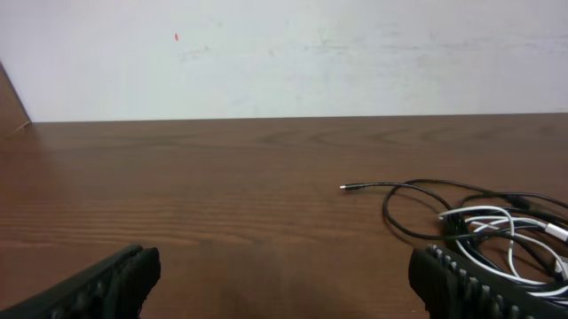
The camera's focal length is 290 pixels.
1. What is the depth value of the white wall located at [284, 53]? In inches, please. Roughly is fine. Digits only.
22
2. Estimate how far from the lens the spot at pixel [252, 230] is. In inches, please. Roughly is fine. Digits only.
13
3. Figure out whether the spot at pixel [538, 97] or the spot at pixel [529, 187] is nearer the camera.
spot at pixel [529, 187]
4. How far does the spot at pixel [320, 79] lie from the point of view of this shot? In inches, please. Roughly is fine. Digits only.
23
